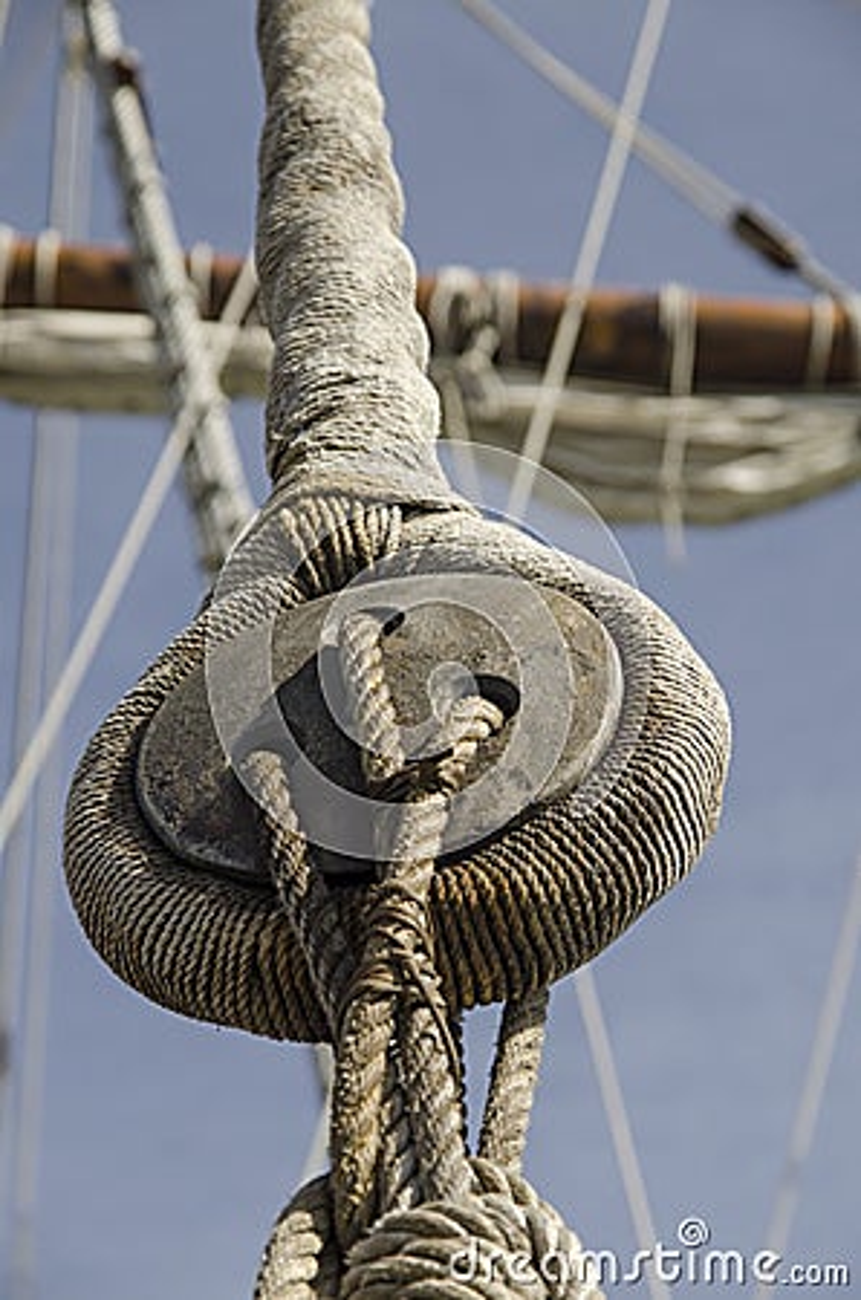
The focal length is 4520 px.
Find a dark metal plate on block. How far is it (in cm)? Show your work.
Position in the image: (420, 677)
Edge pixels: (137, 781), (616, 654)
Size in the image = sqrt((616 - 137)**2 + (781 - 654)**2) = 496 px
True size ~ 20.5 cm
Distance = focal length * true size / size in the image = 4520 * 20.5 / 496 = 186.8 cm
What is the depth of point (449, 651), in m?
1.86
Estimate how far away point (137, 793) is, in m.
1.91
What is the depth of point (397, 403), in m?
2.07
